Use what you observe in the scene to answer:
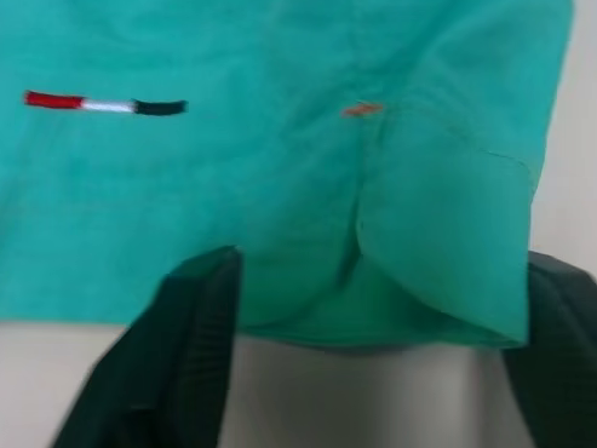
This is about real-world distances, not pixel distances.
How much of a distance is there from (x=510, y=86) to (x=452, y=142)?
0.89 inches

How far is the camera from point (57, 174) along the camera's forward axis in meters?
0.131

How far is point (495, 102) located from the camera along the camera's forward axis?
3.86 inches

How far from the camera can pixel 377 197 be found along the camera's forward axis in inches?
3.70

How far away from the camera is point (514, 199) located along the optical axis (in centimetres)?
8.7

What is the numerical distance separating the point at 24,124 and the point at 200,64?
0.170 feet

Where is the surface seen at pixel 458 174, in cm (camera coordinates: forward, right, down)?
(8.6, 2.9, -0.9)

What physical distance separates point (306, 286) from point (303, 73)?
55 millimetres

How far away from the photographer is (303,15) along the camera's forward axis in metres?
0.127

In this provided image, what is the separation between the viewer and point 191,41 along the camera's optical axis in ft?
0.442

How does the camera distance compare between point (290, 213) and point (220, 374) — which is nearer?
point (220, 374)

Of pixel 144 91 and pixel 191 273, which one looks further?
pixel 144 91

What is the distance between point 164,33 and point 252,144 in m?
0.047

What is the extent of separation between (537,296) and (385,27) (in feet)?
0.249

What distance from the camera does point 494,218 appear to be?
3.25 inches

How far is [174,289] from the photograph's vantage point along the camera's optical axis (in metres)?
0.079

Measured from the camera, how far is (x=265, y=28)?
0.129 m

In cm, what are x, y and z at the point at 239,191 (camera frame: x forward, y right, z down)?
(11.7, -1.4, -0.8)

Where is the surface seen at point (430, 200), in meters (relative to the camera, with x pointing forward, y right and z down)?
(0.084, 0.024, -0.004)

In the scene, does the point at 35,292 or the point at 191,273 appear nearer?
the point at 191,273

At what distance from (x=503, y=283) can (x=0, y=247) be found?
4.68 inches
